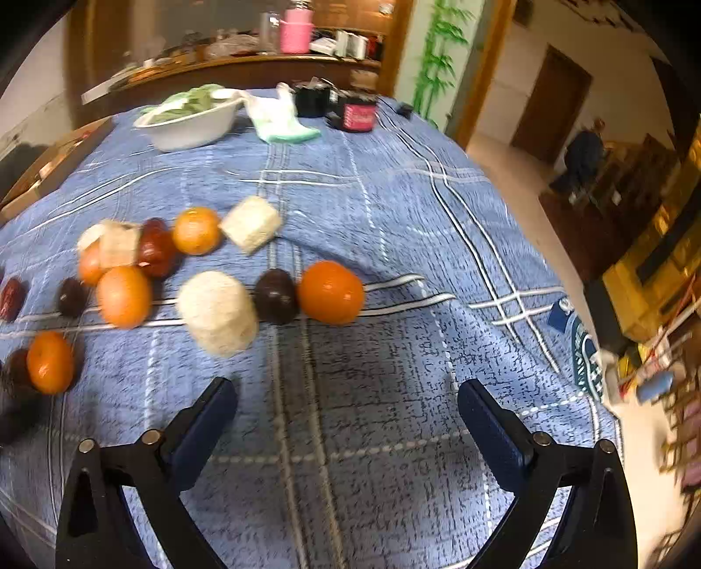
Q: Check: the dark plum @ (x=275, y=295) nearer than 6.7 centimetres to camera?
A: No
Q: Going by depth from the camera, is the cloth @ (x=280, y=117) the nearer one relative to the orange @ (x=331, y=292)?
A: No
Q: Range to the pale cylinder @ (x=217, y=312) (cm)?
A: 10.3 centimetres
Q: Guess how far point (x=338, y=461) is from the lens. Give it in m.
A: 0.101 metres
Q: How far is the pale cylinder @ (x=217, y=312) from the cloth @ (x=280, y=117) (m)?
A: 0.286 metres
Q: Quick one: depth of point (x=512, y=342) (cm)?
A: 11.1 centimetres
